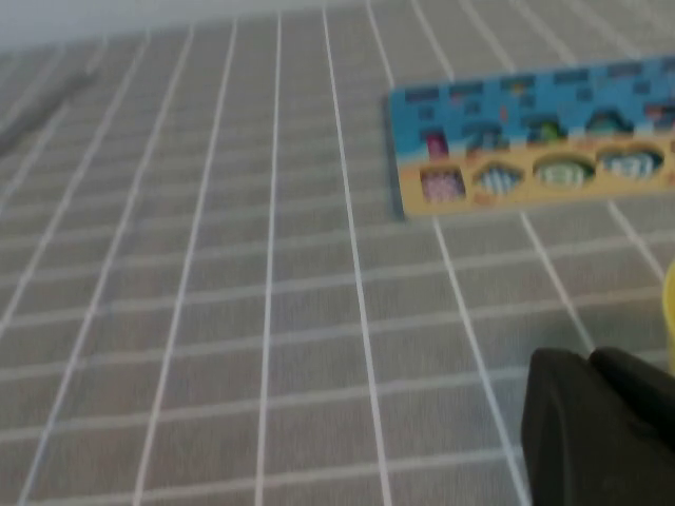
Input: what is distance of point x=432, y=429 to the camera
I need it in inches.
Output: Approx. 9.8 inches.
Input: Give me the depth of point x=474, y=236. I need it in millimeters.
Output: Approx. 337 millimeters.
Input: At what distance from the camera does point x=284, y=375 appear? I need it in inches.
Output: Approx. 11.1 inches.
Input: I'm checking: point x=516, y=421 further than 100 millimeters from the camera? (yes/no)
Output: Yes.
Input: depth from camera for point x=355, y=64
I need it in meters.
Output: Approx. 0.539 meters.
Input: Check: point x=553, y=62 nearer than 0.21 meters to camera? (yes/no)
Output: No.
